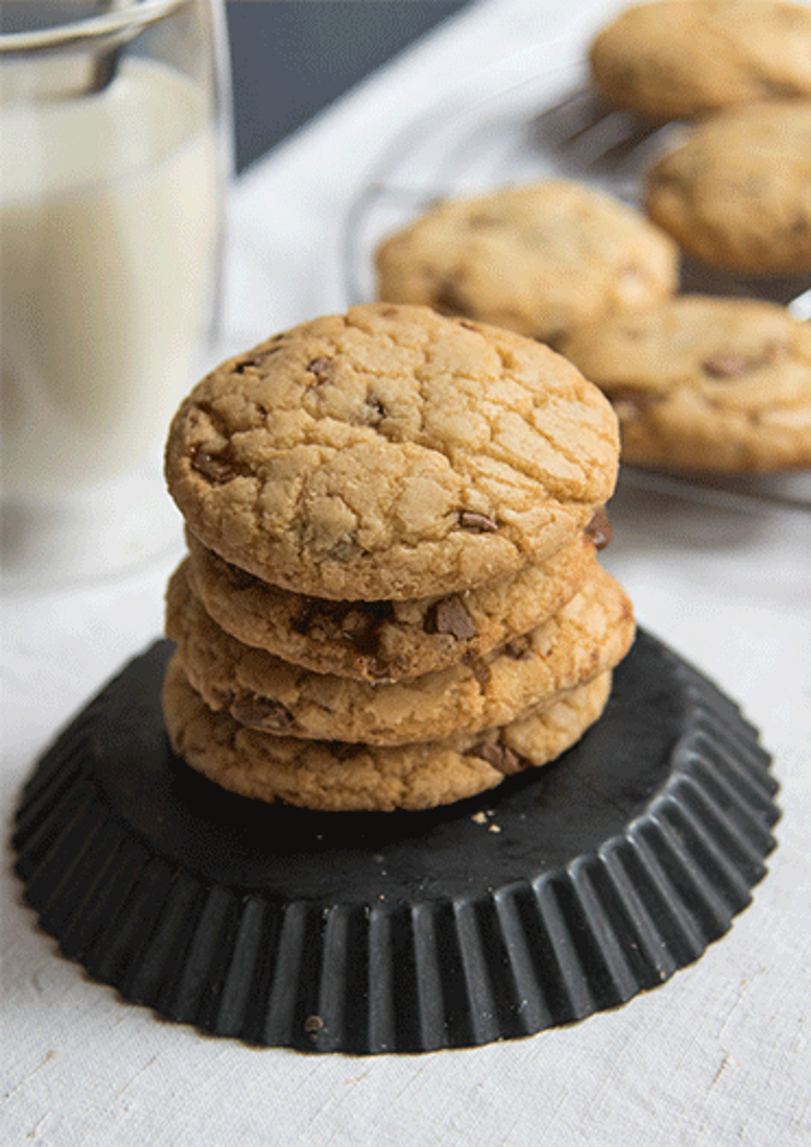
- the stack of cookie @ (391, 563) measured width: 9 cm
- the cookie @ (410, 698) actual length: 8 cm
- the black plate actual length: 14 cm
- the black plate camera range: 37 cm
